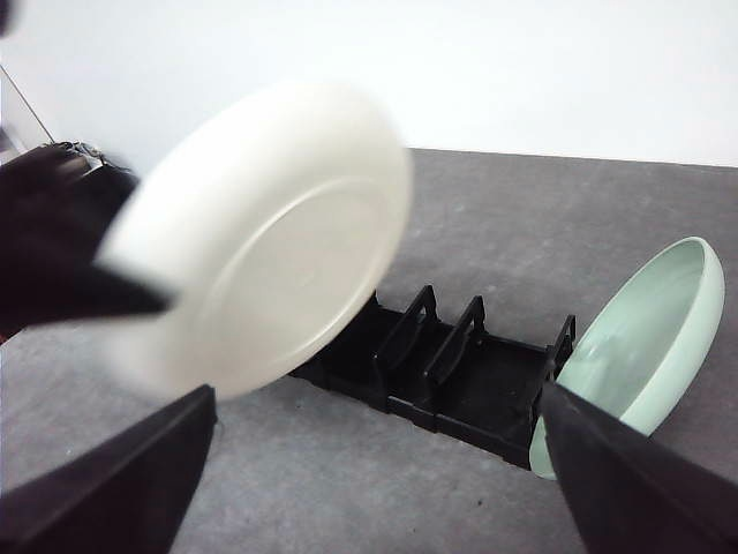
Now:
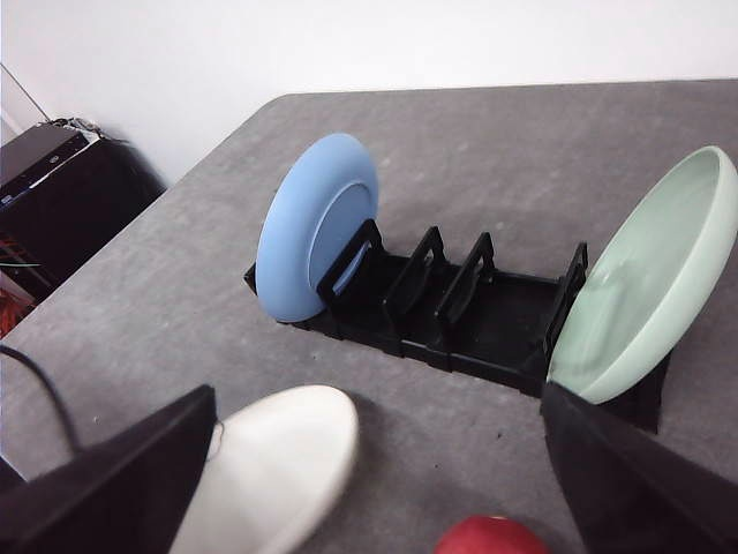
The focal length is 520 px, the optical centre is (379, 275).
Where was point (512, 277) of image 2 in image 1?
[501, 342]
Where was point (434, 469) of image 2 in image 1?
[412, 533]
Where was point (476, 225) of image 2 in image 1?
[468, 286]
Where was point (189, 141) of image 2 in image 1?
hidden
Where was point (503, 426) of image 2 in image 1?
[484, 493]
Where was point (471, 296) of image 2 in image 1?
[460, 357]
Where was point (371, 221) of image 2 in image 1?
hidden
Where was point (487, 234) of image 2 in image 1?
[479, 298]
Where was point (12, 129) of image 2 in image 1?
[15, 147]
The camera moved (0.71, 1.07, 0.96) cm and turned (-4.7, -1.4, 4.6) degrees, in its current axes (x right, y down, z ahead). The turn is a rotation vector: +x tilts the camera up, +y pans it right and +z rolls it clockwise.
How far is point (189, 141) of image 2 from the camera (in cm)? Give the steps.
In image 1: hidden, so can't triangulate
Depth: about 145.8 cm
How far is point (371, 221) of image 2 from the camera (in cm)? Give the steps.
In image 1: hidden, so can't triangulate
Depth: about 56.0 cm
